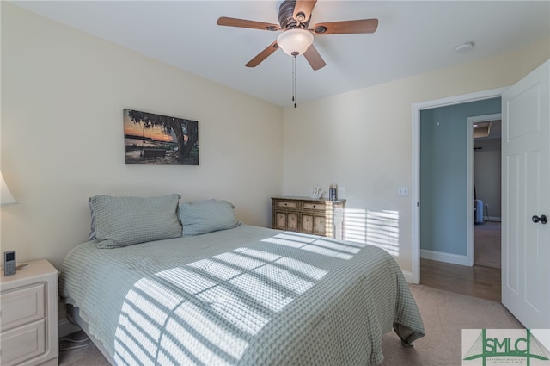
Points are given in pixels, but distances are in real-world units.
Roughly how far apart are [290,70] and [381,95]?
134cm

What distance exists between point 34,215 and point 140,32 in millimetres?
1761

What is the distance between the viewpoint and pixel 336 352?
103cm

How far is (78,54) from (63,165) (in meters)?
0.98

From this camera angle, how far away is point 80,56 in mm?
2119

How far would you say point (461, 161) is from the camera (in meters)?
3.68

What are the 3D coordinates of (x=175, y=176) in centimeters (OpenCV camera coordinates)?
(-115, -7, 281)

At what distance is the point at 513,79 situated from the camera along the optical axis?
2.48m

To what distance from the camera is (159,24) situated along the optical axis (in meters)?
2.04

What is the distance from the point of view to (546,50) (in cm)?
218

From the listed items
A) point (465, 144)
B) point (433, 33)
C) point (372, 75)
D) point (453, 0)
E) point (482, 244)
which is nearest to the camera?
point (453, 0)

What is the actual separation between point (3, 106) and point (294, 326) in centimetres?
249

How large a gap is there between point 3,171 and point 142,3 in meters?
1.60

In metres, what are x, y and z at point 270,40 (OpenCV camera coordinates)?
(-0.04, -1.34, 2.29)

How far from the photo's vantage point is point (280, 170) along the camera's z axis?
4.33m

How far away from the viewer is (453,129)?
148 inches

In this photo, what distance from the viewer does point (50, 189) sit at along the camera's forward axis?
198 centimetres

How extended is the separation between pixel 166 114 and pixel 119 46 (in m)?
0.73

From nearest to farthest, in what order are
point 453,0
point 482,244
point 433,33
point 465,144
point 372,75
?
point 453,0
point 433,33
point 372,75
point 465,144
point 482,244

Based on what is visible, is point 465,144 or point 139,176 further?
point 465,144

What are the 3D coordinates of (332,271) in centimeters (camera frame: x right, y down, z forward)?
(32, 50, 137)

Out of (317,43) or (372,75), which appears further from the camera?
(372,75)

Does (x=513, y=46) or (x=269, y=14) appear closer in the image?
(x=269, y=14)
